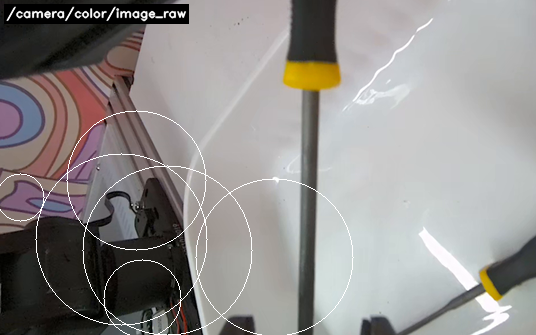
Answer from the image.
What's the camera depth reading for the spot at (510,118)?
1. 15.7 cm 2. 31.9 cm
1

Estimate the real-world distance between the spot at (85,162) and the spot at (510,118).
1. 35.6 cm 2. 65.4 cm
2

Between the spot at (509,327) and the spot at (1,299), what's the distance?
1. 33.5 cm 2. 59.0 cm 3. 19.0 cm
1

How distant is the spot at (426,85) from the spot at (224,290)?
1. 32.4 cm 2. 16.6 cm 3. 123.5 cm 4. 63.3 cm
2

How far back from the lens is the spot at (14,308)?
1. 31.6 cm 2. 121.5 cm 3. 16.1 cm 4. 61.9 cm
1

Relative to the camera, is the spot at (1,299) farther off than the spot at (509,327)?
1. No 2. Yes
2

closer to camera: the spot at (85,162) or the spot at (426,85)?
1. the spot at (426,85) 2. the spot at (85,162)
1

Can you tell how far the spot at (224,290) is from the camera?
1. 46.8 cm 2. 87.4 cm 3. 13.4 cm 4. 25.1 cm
4

